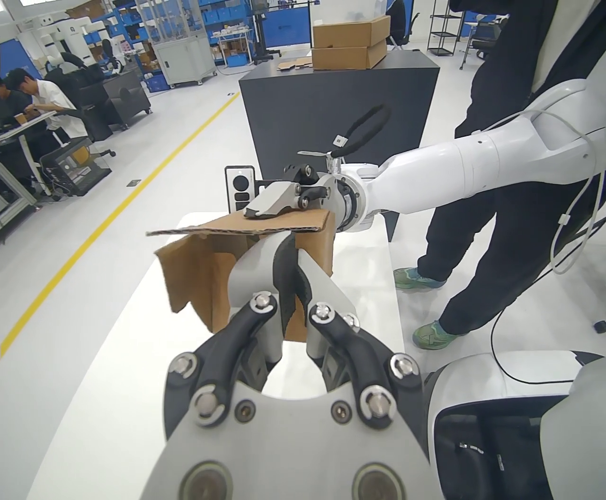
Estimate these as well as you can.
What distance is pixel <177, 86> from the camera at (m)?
Pixel <177, 86> sits about 4.7 metres away.

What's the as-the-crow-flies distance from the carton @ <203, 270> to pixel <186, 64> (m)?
It comes to 6.1 metres.

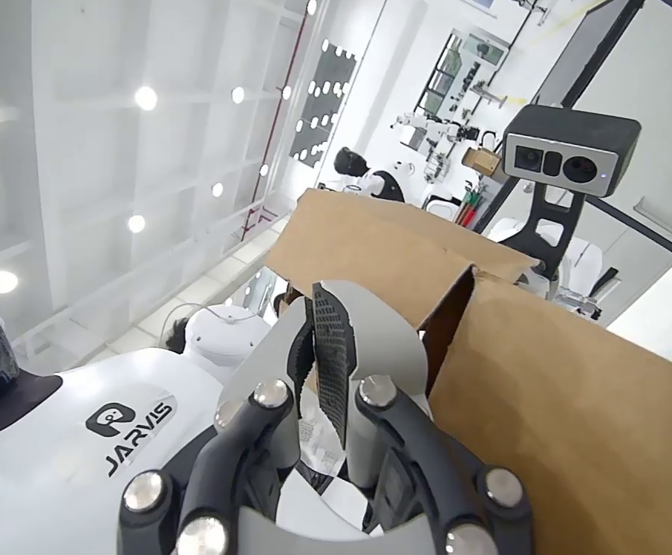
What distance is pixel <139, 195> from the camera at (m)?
Pixel <139, 195> sits about 4.6 metres away.

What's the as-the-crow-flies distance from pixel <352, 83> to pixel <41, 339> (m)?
It comes to 6.0 metres.

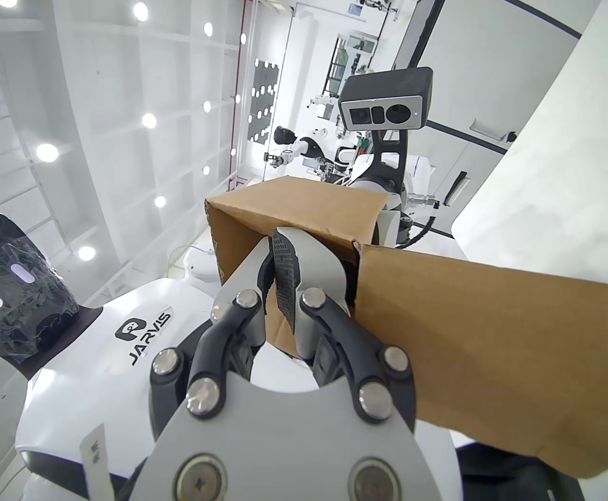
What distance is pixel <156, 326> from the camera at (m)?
Pixel <156, 326> sits about 0.3 metres away.

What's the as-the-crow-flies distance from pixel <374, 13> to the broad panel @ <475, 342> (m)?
It comes to 7.1 metres.

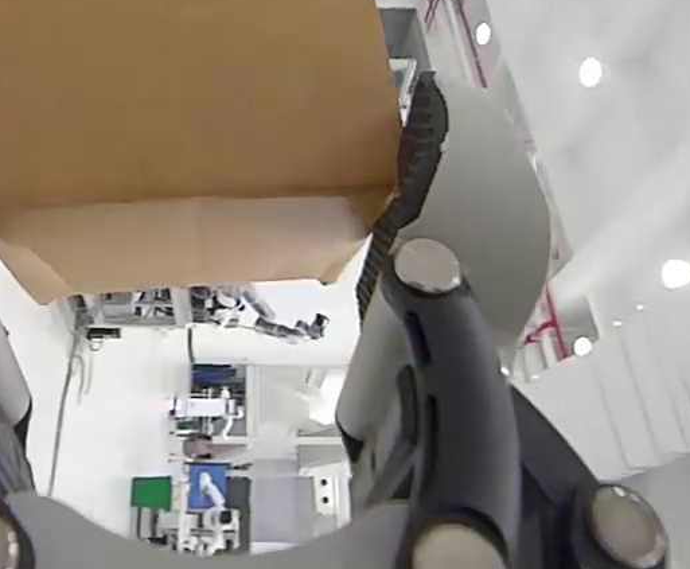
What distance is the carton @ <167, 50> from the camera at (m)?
The carton @ <167, 50> sits about 0.1 metres away.

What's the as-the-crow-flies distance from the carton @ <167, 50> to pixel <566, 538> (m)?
It comes to 0.1 metres.

